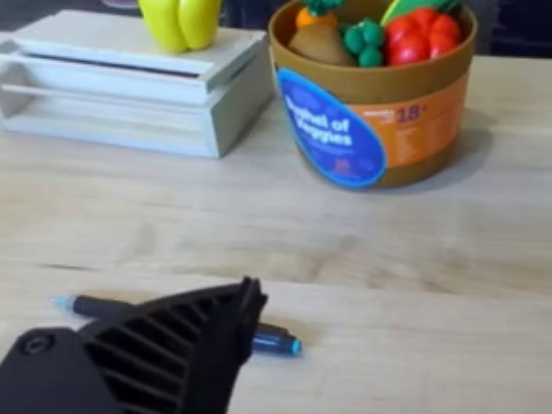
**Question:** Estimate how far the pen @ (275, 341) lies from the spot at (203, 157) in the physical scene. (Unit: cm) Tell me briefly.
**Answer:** That's roughly 19.6 cm.

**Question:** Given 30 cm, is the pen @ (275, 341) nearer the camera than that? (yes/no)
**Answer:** no

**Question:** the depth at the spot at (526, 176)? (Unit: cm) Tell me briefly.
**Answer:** It's roughly 45.5 cm from the lens.

